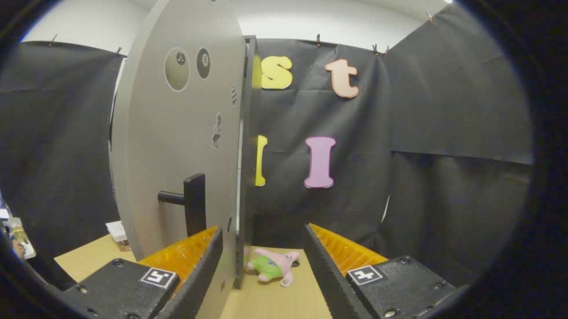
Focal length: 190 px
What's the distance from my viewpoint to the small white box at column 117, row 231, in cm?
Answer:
57.5 centimeters
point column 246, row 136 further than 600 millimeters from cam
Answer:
nope
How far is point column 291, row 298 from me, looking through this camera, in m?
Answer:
0.538 meters
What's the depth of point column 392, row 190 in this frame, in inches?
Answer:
39.8 inches
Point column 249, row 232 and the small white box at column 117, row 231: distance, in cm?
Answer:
67.5 centimeters
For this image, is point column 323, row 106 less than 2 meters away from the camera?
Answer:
yep
